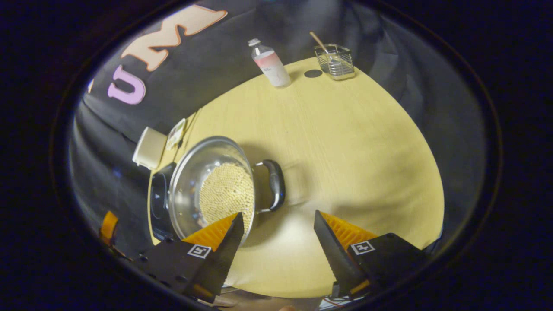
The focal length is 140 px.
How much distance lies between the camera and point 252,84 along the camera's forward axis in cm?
44.0

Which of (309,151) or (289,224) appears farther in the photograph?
(309,151)

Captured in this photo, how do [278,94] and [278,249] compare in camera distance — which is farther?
[278,94]

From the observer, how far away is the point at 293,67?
1.271 ft

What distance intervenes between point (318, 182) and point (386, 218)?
138 mm

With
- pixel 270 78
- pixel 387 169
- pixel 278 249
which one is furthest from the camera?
pixel 270 78

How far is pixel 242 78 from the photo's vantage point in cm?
45.5

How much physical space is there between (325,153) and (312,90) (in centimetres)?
20.1

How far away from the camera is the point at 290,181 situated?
0.243 meters

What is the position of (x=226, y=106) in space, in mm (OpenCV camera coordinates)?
(-187, -219, 454)

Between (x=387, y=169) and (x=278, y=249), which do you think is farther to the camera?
(x=278, y=249)

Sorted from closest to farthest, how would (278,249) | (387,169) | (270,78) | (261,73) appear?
(387,169)
(278,249)
(270,78)
(261,73)

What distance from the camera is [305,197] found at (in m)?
0.220

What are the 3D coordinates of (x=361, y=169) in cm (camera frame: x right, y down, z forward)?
(13.7, 2.0, 19.4)

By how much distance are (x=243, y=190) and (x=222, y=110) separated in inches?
13.70

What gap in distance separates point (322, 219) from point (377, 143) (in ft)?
0.592

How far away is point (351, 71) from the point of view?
241 millimetres

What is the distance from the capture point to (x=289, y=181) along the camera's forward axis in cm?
24.4

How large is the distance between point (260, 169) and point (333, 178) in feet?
0.470

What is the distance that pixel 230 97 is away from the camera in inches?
18.57

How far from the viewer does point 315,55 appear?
14.53 inches

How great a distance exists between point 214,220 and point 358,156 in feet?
1.116

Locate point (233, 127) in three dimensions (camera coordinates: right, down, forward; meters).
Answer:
(-0.127, -0.103, 0.378)
